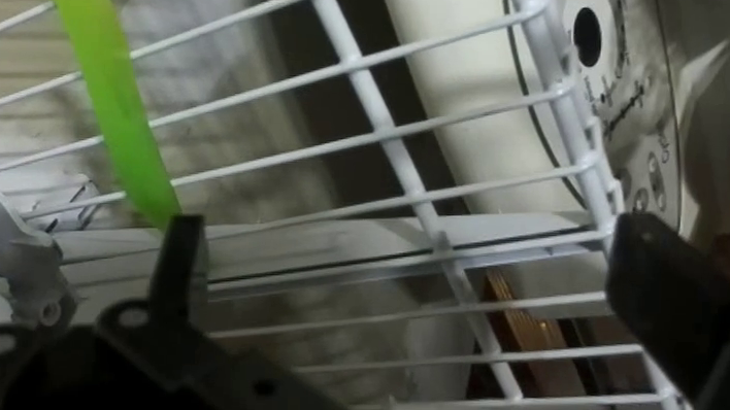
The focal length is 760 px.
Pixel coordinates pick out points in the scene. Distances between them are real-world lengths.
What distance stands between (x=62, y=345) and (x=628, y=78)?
0.411 meters

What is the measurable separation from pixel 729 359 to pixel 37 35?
45.2cm

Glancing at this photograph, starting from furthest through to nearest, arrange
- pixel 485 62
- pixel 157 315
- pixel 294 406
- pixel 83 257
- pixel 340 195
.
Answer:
pixel 340 195, pixel 485 62, pixel 83 257, pixel 157 315, pixel 294 406

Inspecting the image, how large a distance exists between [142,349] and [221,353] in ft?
0.046

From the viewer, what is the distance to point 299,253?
0.940ft

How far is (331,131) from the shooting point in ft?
2.588

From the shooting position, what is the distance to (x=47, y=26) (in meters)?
0.463

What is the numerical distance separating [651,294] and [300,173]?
577mm

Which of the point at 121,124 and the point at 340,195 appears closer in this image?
the point at 121,124

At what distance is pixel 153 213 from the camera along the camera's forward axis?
26.2cm

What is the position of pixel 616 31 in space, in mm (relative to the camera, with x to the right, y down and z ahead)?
(139, -98, 440)

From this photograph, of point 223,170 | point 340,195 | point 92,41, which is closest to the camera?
point 92,41

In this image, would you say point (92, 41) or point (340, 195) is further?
point (340, 195)

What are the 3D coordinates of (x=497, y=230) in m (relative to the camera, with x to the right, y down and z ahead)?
(0.043, 0.008, 0.260)

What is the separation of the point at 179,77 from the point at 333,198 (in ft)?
0.775

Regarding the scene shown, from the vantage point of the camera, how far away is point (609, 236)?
239 mm

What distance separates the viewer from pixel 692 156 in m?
0.536

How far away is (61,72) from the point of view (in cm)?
47.1

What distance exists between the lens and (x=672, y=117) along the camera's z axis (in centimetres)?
50.7

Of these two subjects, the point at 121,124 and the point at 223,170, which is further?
the point at 223,170

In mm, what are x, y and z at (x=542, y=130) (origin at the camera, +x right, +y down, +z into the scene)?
(92, -40, 410)

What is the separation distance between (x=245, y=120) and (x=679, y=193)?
34.1cm

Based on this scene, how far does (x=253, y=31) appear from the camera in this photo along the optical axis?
0.681m
